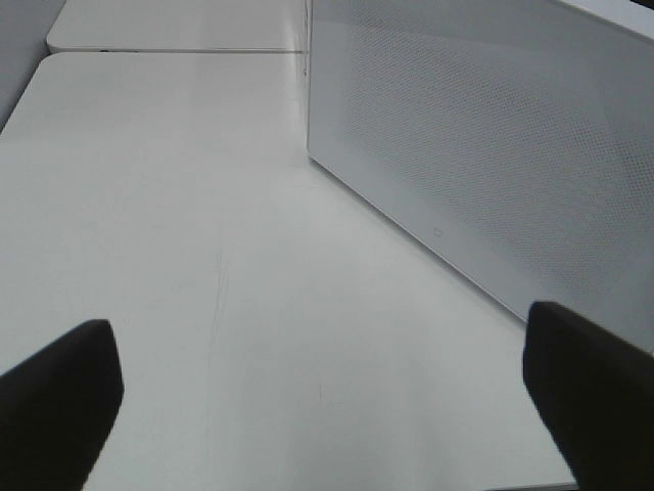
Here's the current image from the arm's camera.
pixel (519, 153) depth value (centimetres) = 32.9
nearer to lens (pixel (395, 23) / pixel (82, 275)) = pixel (395, 23)
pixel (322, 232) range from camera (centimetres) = 47.7
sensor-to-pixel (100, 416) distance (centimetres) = 11.1
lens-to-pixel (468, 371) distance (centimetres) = 39.0
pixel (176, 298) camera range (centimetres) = 42.4
